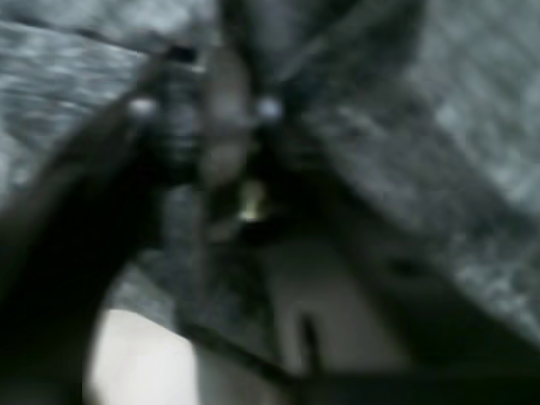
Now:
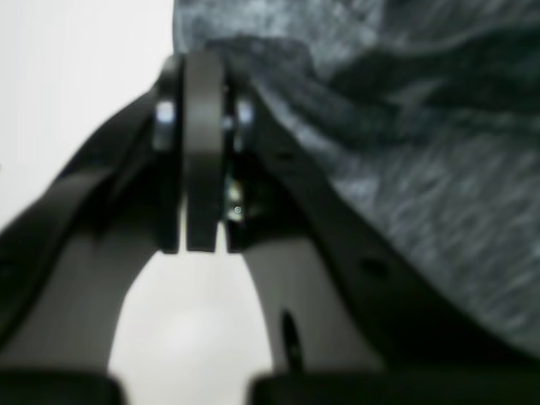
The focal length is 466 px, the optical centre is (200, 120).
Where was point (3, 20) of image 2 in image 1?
out of view
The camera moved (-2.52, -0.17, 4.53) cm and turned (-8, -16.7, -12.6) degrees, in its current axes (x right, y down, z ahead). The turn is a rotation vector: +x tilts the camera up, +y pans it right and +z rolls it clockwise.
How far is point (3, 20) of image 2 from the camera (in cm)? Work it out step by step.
Match in image 1: out of view, so can't triangulate
Estimated depth ≈ 26.2 cm
